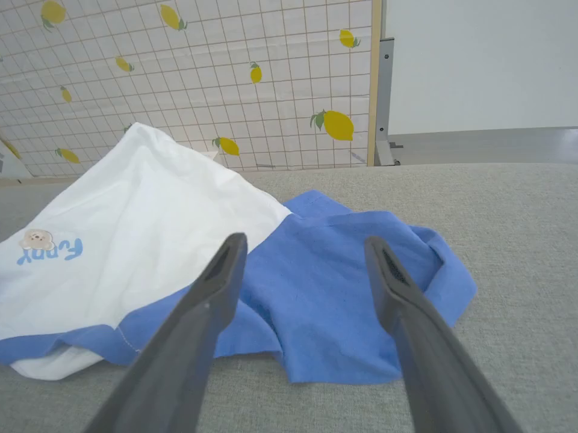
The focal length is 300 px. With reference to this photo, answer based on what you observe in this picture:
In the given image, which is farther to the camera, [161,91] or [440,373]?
[161,91]

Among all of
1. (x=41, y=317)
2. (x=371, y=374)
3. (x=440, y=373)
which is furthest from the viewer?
(x=41, y=317)

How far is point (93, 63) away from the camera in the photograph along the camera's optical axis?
31.73 inches

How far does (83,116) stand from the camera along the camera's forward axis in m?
0.924

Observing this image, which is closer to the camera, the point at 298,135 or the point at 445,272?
the point at 445,272

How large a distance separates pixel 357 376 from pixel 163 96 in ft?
2.907

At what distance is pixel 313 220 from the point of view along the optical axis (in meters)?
0.242

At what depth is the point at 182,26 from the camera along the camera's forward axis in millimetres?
712

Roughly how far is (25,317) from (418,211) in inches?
13.86

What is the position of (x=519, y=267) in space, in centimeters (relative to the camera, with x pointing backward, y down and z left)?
(-22.4, 3.9, -17.8)

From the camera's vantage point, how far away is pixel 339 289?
21.5cm

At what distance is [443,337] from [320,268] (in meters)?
0.160

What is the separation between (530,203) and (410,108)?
0.755m

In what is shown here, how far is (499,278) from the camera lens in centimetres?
21.8

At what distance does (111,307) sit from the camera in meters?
0.235

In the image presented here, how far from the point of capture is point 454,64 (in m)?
0.838

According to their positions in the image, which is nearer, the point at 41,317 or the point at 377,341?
the point at 377,341

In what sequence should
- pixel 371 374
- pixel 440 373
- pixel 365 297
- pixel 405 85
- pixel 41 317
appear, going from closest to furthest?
1. pixel 440 373
2. pixel 371 374
3. pixel 365 297
4. pixel 41 317
5. pixel 405 85

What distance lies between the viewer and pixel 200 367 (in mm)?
70

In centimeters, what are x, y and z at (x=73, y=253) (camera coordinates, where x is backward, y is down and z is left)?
(-28.2, 3.5, 20.4)

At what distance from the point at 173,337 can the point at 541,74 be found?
45.28 inches

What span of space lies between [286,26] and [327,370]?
72.9 centimetres

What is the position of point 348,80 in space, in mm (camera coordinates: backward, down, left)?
(-734, -338, -149)
